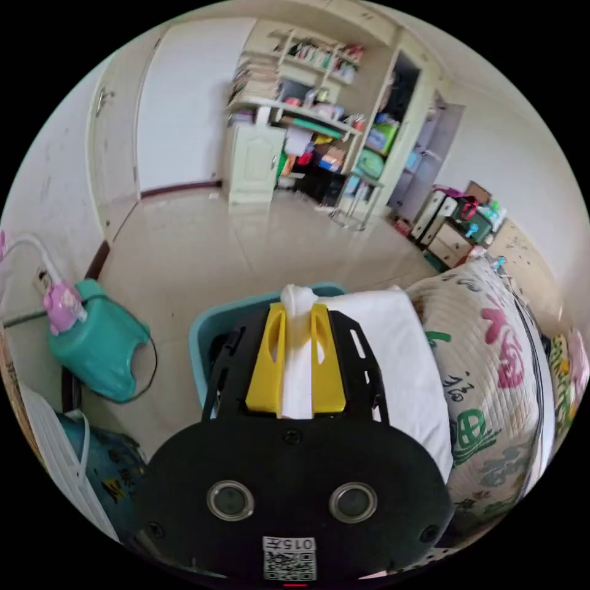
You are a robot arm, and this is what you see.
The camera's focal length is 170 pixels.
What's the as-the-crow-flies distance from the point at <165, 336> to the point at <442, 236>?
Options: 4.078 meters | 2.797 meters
2.797 meters

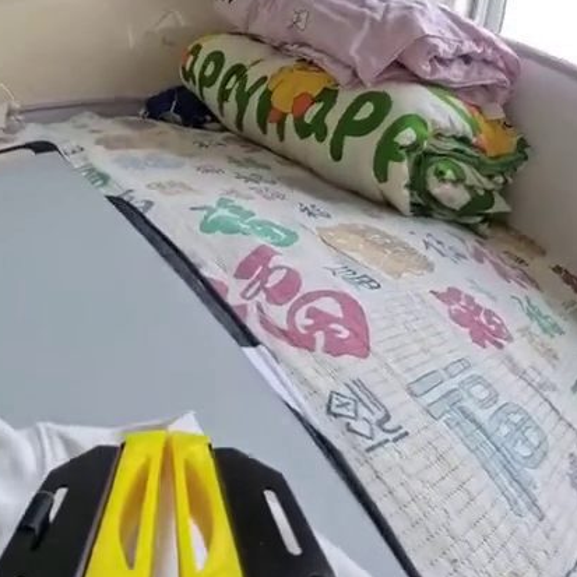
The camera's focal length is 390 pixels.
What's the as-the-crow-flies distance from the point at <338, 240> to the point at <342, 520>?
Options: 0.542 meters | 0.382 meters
0.542 meters

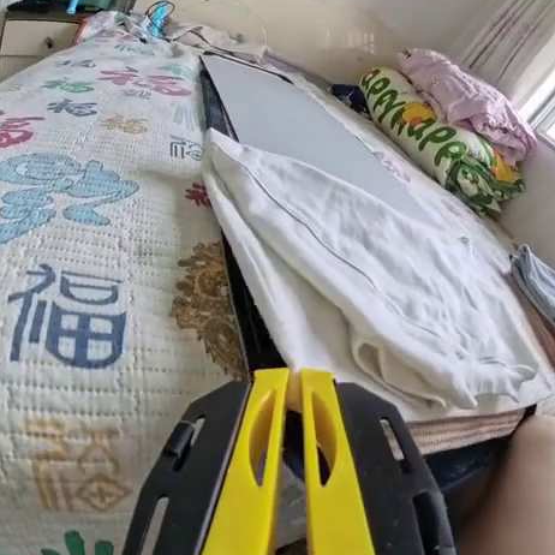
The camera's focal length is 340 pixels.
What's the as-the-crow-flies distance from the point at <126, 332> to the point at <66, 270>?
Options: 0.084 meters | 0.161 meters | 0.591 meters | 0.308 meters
0.084 meters

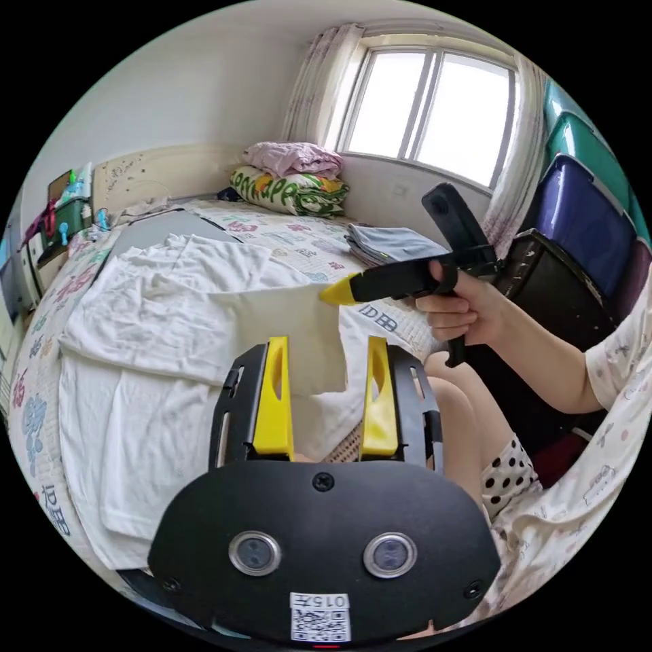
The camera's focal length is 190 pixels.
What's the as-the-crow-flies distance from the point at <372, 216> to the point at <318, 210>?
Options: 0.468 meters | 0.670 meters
0.468 meters

